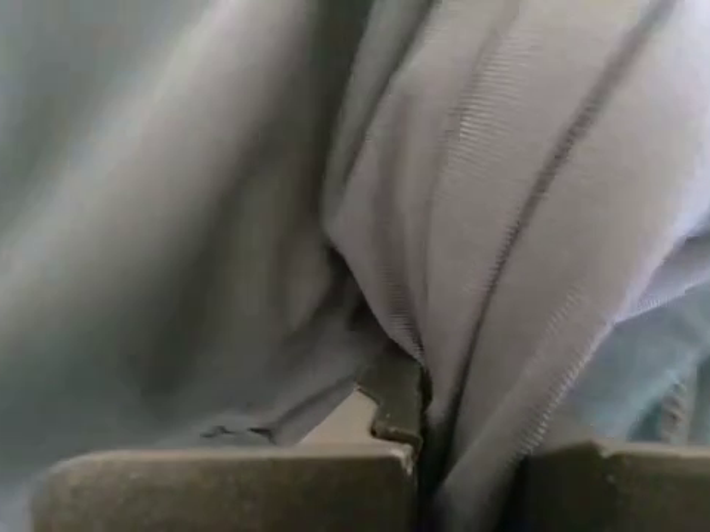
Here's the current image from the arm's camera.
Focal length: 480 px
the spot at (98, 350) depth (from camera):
11.9 centimetres
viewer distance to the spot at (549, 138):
7.2 centimetres
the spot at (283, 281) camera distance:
12.2 centimetres
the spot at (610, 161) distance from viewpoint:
6.9 centimetres
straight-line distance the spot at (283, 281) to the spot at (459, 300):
5.7 centimetres
